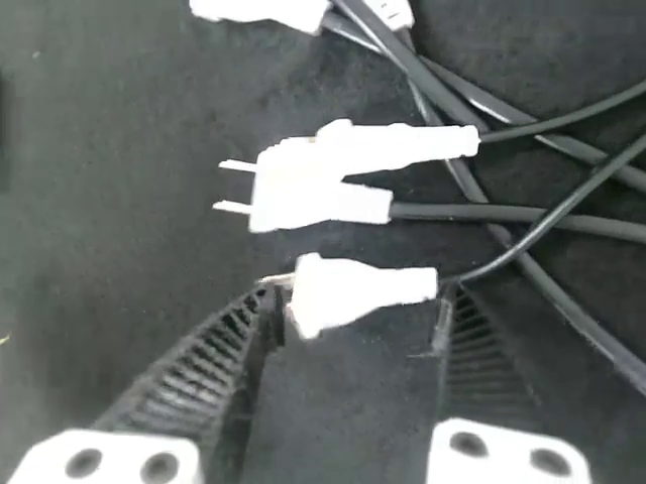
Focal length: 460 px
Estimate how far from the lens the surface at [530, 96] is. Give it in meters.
0.113 meters

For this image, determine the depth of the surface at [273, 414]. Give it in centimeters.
15.6 centimeters

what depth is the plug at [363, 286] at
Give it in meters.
0.122 meters

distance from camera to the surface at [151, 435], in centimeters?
7.9 centimeters

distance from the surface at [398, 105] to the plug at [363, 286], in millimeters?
50 millimeters

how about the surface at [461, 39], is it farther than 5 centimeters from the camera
yes

